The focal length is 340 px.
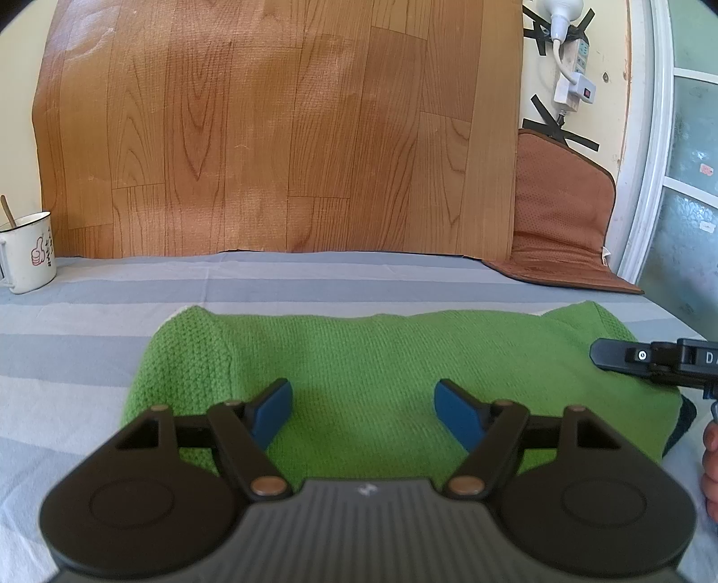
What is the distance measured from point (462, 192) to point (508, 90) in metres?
0.19

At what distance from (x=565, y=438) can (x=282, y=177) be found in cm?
41.8

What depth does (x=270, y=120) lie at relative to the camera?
35.8cm

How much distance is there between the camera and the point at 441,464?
0.407ft

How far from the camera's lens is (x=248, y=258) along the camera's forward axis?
1.301 feet

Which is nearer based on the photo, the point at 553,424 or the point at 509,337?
the point at 553,424

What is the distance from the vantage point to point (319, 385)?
0.514 ft

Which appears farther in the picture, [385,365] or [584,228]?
[584,228]

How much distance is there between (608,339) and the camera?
0.20 metres

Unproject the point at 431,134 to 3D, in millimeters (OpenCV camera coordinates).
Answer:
(91, -240, 420)

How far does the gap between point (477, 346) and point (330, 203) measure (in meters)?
0.31

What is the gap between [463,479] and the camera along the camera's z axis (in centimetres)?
6.0

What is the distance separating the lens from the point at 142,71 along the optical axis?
263mm

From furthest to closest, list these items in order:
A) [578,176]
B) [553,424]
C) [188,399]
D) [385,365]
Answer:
1. [578,176]
2. [385,365]
3. [188,399]
4. [553,424]

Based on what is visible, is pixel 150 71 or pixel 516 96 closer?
pixel 150 71

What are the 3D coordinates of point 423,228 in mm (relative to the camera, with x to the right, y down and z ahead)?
(84, -115, 482)

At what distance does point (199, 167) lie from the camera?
0.36 meters

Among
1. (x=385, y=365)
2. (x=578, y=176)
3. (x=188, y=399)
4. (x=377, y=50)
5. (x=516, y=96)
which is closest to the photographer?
(x=188, y=399)

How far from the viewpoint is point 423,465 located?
0.12m

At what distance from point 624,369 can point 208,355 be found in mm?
270

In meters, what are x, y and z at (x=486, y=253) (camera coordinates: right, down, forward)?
(0.187, -0.081, 0.497)

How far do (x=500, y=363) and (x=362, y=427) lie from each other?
9.7 cm

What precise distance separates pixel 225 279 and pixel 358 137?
246mm
